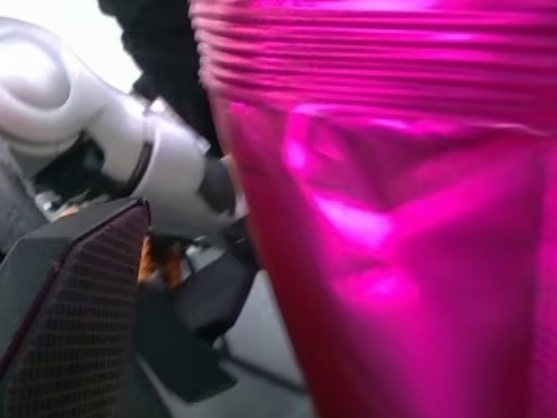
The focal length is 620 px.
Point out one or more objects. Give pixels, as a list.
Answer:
- bag [444, 192]

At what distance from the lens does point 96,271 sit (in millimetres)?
83

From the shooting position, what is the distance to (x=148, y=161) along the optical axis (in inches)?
13.95

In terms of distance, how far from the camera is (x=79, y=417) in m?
0.077

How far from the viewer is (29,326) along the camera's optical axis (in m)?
0.067

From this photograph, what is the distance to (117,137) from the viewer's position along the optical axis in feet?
1.093

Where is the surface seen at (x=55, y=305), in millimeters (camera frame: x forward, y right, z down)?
(70, -24, 11)

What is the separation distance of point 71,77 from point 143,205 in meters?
0.226

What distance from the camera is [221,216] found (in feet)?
1.362

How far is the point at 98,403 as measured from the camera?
0.274 ft

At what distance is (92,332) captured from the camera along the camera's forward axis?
81mm

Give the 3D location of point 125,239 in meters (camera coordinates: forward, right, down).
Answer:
(0.093, -0.022, 0.004)
